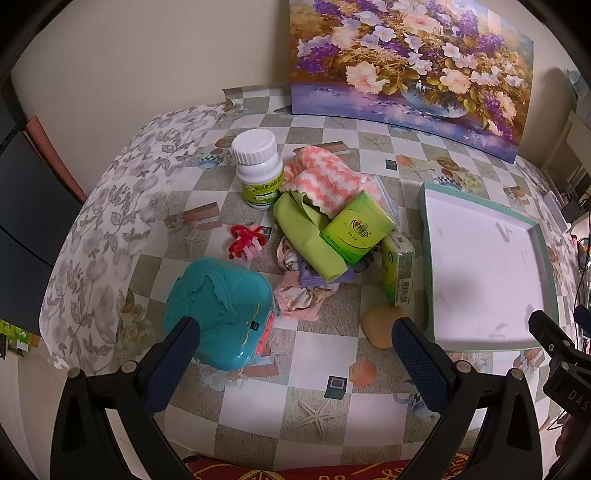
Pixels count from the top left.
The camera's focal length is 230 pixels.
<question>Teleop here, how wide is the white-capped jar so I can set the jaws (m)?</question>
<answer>0.056 m.</answer>
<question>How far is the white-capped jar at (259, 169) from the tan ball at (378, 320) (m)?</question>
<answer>0.212 m.</answer>
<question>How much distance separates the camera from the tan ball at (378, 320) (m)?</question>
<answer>0.221 m.</answer>
